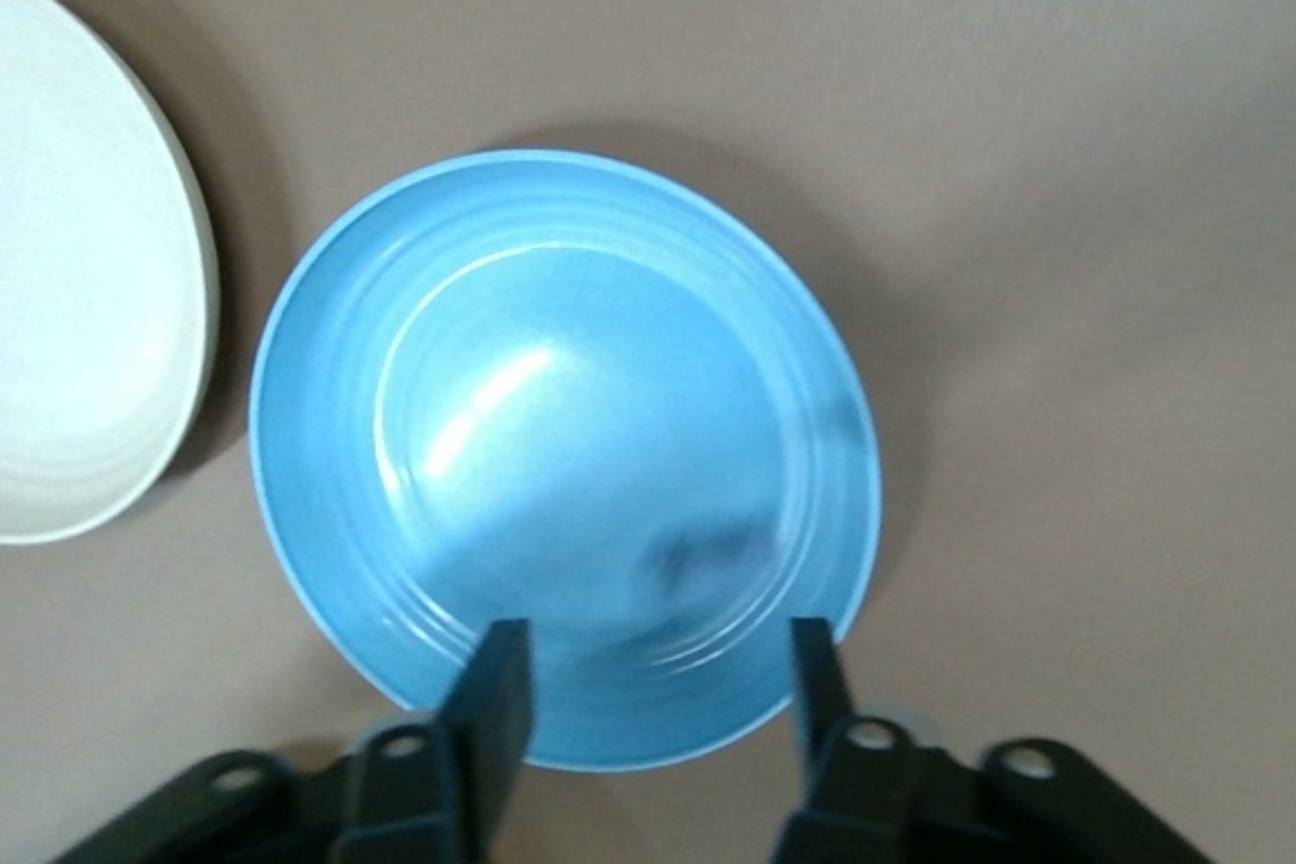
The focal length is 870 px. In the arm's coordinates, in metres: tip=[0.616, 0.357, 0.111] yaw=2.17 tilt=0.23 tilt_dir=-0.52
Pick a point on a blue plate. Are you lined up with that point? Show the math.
Blue plate: pixel (555, 398)
Where the gripper would land: (749, 460)
Error right in the picture ~ -0.063 m
Error up in the picture ~ 0.016 m
Picture right, in the arm's axes = (cos(yaw), sin(yaw)) = (cos(2.17), sin(2.17)) = (-0.564, 0.826)
Picture up, in the arm's axes = (-sin(yaw), cos(yaw)) = (-0.826, -0.564)
Move = error right * picture right + error up * picture up = -0.063 * (-0.564, 0.826) + 0.016 * (-0.826, -0.564) = (0.022, -0.061) m
New position = tip + move = (0.616, 0.357) + (0.022, -0.061) = (0.638, 0.296) m
Length of the move = sqrt(0.022**2 + (-0.061)**2) = 0.065 m
Lined up (within 0.02 m)? 0.065 >= 0.02, so no
